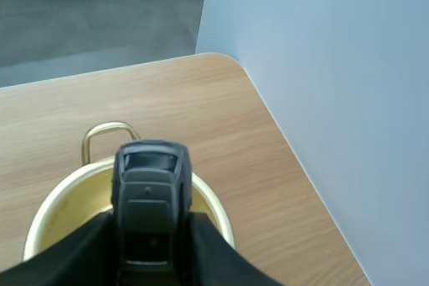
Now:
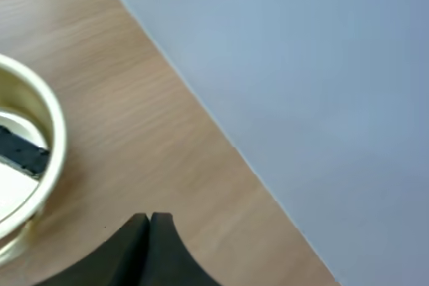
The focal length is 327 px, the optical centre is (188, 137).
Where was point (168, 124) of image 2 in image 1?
[311, 254]
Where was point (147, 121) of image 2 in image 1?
[291, 247]
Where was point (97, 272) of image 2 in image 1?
on the gripper
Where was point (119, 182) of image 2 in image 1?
out of view
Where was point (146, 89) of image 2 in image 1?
[292, 212]
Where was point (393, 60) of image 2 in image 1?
out of view
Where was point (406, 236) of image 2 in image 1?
out of view
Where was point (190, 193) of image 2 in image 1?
out of view
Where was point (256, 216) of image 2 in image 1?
out of view
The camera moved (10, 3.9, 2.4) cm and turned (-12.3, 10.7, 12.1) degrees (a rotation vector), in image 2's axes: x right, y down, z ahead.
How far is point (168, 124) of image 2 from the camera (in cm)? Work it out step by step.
In image 1: (311, 254)
Lens distortion: small
Without the rotation = (311, 254) rotated by (12.3, -10.7, -12.1) degrees = (254, 157)
Disparity in x = 254 - 168 = 86 px
Pixels from centre = 254 - 188 = 66 px
Depth = (focal length * move right - pixels from centre * move ahead) / disparity = (327 * 10 - 66 * 2.4) / 86 = (3270 - 158.4) / 86 = 3111.6 / 86 = 36.2 cm
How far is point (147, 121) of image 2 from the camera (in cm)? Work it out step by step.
In image 1: (291, 247)
Lens distortion: small
Without the rotation = (291, 247) rotated by (12.3, -10.7, -12.1) degrees = (236, 155)
Disparity in x = 236 - 147 = 89 px
Pixels from centre = 236 - 188 = 48 px
Depth = (focal length * move right - pixels from centre * move ahead) / disparity = (327 * 10 - 48 * 2.4) / 89 = (3270 - 115.2) / 89 = 3154.8 / 89 = 35.4 cm
